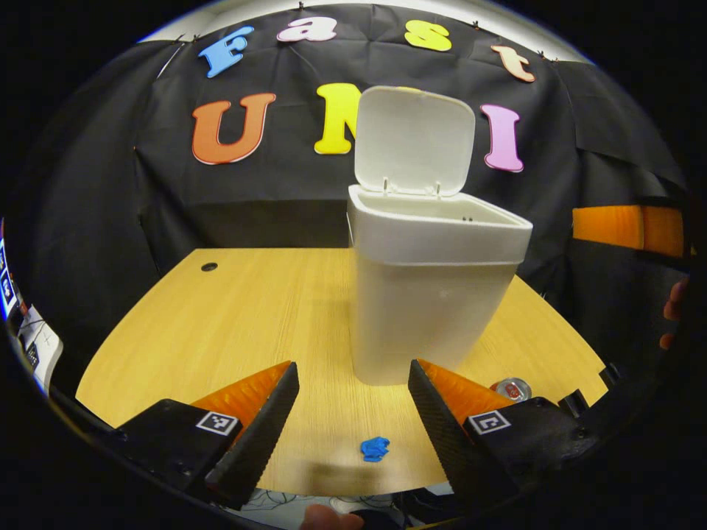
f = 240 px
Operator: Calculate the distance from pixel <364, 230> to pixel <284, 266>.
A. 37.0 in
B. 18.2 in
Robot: B.
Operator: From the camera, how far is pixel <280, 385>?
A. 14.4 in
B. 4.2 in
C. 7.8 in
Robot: B.
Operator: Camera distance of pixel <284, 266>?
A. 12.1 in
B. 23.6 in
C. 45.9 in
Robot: B.
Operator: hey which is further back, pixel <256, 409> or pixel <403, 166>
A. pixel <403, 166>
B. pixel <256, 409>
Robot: A.
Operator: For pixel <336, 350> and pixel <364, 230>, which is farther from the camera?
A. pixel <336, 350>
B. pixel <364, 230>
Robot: A.
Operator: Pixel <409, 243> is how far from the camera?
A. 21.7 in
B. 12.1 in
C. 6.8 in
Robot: C.
